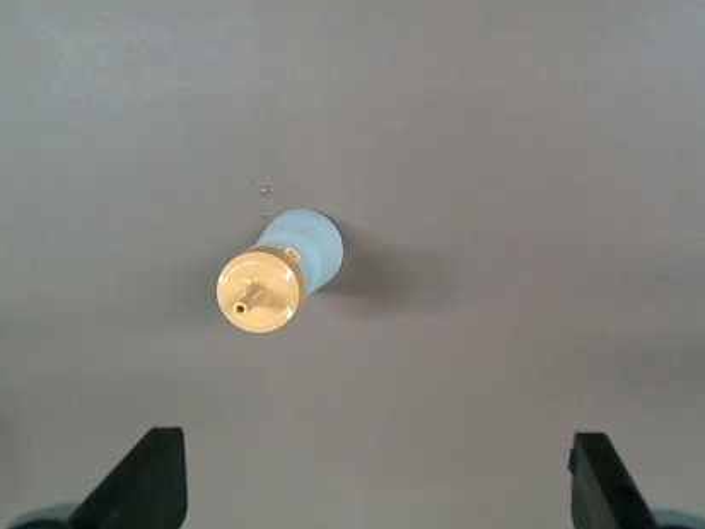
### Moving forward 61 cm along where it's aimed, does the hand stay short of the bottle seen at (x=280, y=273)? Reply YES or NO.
NO

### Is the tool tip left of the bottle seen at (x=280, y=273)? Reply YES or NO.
NO

